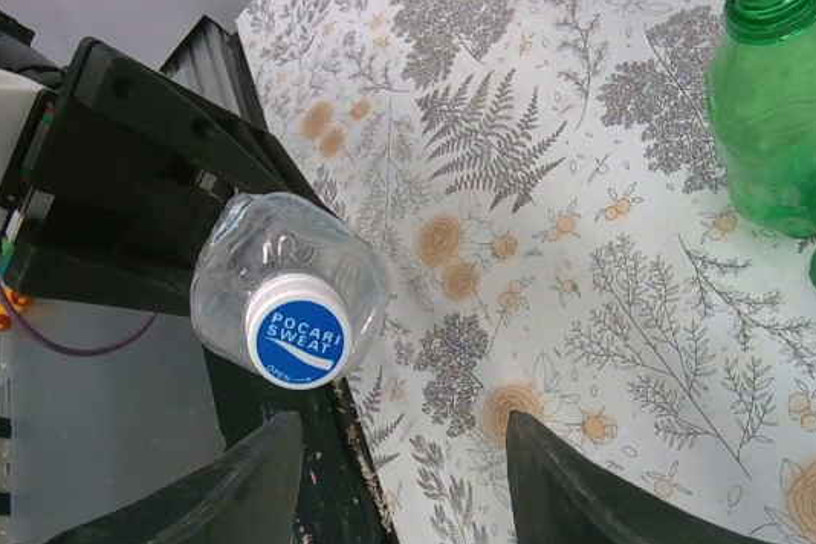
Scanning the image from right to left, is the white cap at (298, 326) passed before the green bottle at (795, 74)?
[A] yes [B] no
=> B
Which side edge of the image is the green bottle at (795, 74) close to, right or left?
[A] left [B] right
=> B
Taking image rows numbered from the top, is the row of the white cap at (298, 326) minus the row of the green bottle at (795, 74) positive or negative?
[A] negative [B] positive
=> B
